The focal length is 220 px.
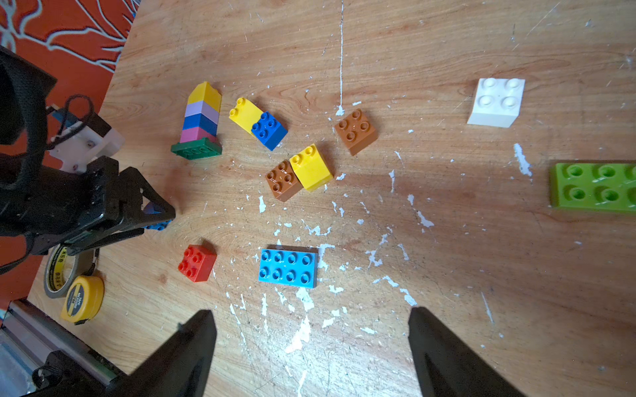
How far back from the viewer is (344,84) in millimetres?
272

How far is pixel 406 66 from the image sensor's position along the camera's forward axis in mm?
247

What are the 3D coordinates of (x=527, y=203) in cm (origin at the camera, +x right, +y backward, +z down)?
(17.4, -17.9, 0.8)

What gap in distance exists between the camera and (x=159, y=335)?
280 millimetres

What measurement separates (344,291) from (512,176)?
0.567ft

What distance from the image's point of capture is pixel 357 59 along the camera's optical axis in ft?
0.899

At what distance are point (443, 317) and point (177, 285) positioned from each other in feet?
0.990

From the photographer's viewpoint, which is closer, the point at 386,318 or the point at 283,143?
the point at 386,318

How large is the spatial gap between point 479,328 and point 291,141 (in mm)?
246

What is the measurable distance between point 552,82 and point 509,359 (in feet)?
0.704

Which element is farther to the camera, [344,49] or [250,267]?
[344,49]

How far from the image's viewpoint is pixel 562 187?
0.166 metres

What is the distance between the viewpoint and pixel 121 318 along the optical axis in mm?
312

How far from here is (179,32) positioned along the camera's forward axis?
0.449 meters

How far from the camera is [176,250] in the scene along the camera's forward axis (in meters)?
0.305

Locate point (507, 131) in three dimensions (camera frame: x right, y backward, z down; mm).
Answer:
(174, -196, -51)

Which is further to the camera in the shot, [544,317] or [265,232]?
[265,232]

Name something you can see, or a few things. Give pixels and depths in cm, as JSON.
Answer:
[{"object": "yellow tape measure", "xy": [82, 298], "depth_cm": 32.5}, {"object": "tape roll", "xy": [60, 271], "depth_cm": 38.5}, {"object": "light blue long brick", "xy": [288, 267], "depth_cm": 23.0}]
